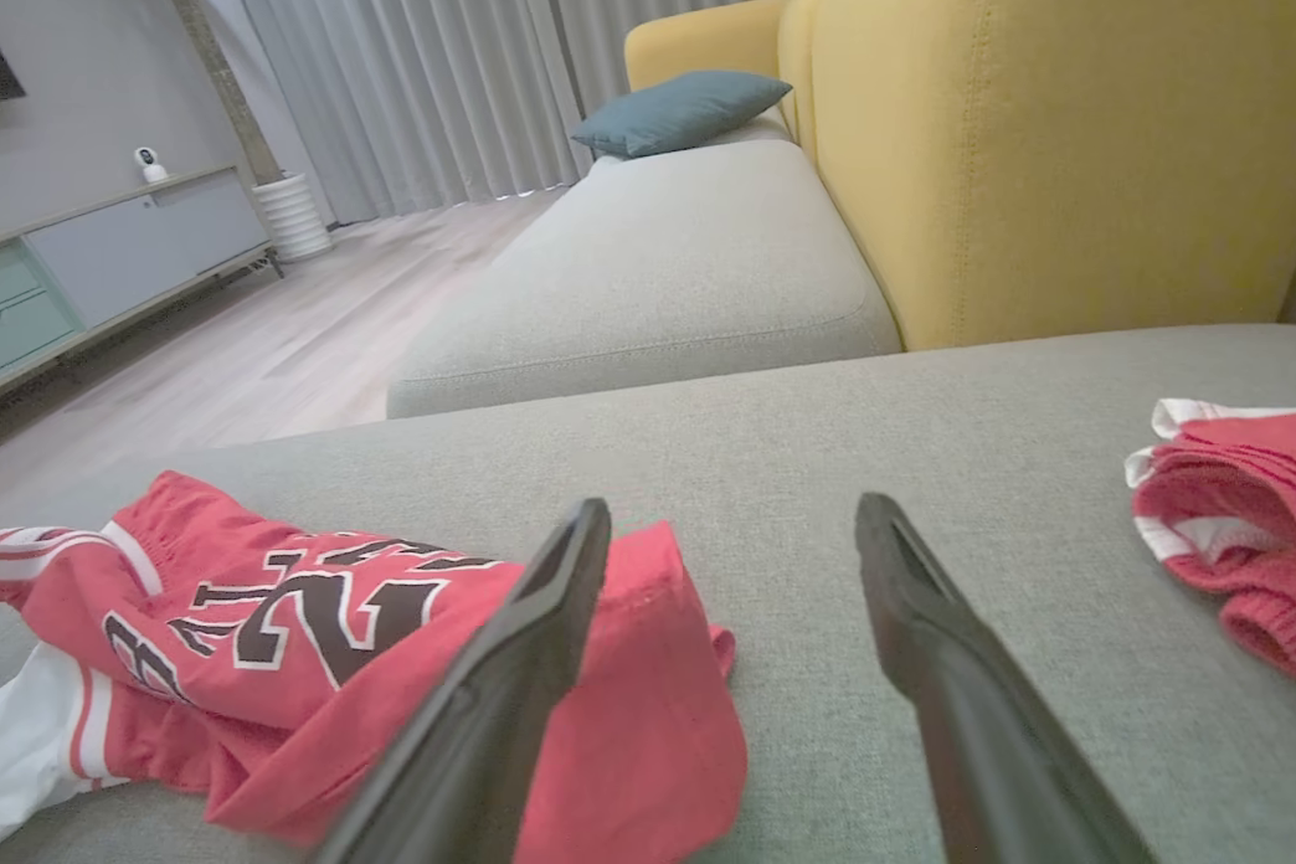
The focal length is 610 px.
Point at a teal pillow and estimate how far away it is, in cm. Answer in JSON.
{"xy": [658, 121], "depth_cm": 148.8}
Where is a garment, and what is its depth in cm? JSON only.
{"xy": [251, 638], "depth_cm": 20.1}
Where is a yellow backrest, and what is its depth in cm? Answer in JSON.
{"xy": [1066, 127], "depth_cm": 42.6}
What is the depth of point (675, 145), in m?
1.509
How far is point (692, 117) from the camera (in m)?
1.499
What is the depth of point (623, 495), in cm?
31.5
